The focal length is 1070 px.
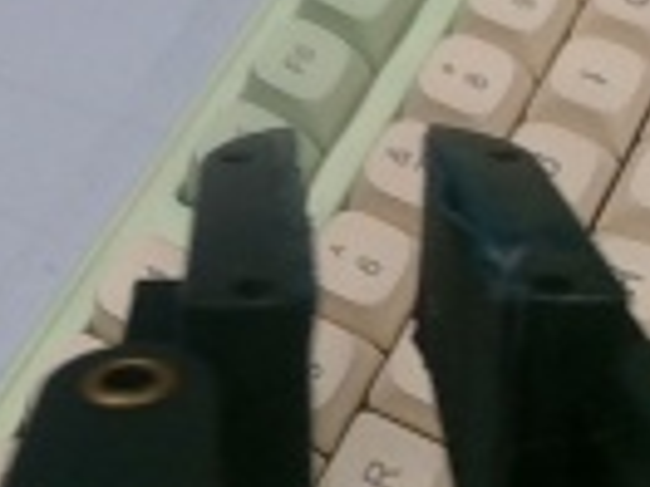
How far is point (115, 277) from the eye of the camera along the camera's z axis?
167 millimetres

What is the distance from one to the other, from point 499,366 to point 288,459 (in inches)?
0.73

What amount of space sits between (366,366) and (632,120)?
0.06 meters

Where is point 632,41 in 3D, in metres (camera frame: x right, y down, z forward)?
(0.052, -0.034, 0.184)

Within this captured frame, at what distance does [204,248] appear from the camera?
90 millimetres

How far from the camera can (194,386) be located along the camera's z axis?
7.7 centimetres

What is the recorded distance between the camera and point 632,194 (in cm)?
16.7

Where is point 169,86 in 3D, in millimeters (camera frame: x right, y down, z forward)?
(-35, -35, 239)

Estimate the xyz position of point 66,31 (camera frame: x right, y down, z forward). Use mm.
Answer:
(-61, -50, 254)

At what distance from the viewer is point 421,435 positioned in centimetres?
15.3

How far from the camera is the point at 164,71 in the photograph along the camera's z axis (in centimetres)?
24.2

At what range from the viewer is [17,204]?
231mm

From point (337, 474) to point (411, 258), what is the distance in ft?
0.12

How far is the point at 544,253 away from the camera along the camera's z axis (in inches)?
3.51

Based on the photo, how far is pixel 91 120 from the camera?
0.783ft
